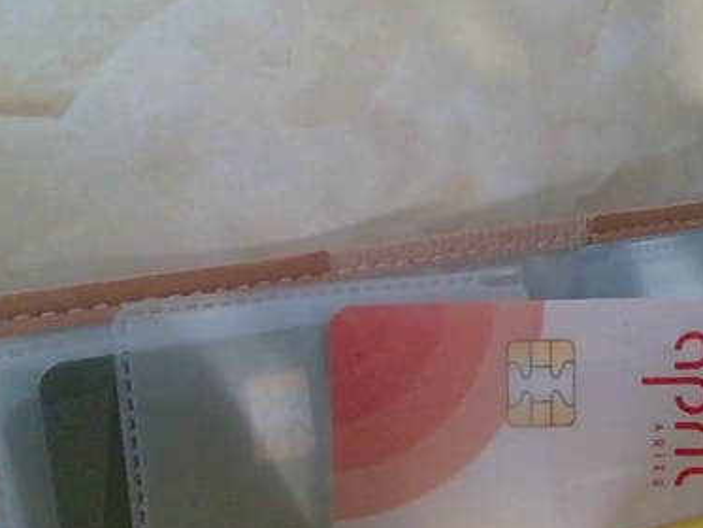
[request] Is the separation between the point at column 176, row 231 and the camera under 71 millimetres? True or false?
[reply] False.
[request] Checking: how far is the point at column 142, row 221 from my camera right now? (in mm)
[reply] 95 millimetres.
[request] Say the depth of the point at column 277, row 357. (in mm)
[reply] 90 millimetres.
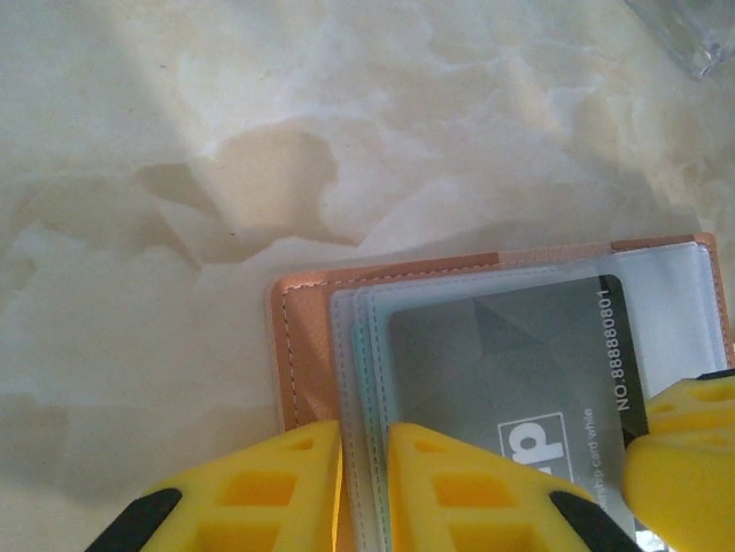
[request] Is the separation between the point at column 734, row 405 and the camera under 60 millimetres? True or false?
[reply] False.
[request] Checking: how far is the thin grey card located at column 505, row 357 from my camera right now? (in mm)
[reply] 98 millimetres.
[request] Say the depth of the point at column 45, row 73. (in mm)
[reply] 78 millimetres.
